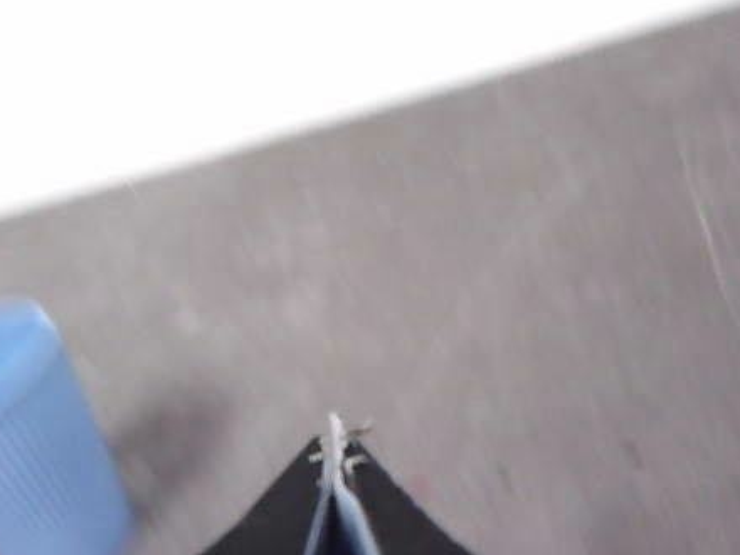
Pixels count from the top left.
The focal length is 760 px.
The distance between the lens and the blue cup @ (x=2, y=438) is 29.1cm.
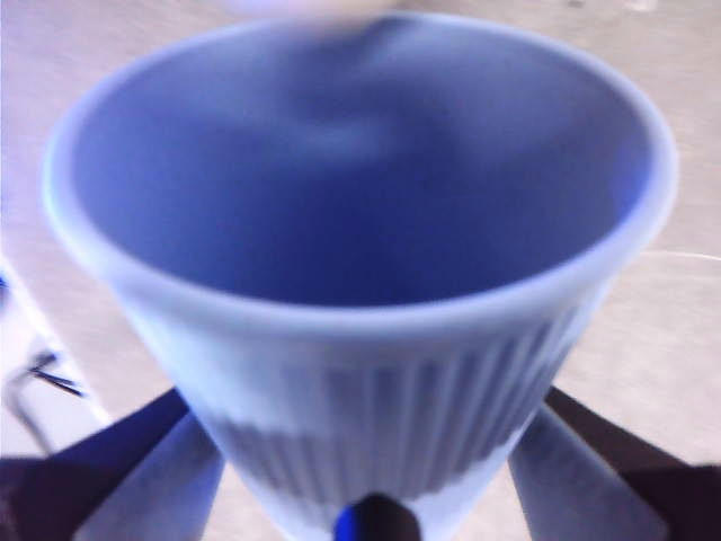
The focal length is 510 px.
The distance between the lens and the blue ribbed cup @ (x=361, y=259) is 12.9cm.
